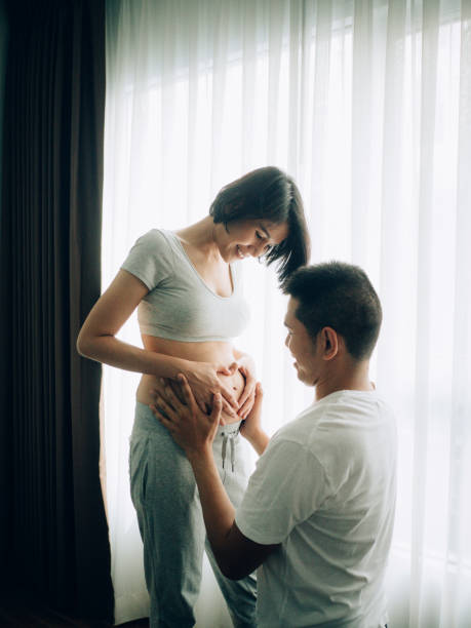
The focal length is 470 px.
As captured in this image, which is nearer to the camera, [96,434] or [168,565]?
[168,565]

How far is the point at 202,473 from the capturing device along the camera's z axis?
3.31ft

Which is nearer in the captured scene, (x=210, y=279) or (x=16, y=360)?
(x=210, y=279)

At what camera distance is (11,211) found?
2.25 meters

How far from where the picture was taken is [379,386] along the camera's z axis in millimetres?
1462

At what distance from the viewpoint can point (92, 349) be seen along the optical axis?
3.97 feet

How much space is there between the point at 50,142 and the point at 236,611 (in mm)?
1920

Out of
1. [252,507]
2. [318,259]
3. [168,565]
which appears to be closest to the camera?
[252,507]

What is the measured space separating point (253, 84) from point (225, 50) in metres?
0.19

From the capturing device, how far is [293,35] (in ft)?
5.16

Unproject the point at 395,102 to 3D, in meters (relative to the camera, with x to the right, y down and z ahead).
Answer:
(0.48, -0.63, 1.42)

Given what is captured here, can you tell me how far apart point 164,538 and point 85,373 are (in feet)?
3.19

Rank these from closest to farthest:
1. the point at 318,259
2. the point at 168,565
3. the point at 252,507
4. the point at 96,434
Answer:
1. the point at 252,507
2. the point at 168,565
3. the point at 318,259
4. the point at 96,434

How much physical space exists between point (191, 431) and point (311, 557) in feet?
1.23

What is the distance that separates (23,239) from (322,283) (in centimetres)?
175

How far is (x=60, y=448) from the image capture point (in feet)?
6.69

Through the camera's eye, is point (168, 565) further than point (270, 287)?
No

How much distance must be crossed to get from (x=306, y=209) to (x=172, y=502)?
1.00 m

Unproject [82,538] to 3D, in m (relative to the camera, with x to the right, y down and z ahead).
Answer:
(-0.64, 0.95, 2.00)

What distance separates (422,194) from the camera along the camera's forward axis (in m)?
1.38

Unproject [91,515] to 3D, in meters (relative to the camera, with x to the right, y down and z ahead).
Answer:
(-0.61, 0.86, 2.01)

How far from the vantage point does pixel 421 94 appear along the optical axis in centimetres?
138

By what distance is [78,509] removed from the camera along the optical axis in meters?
2.00
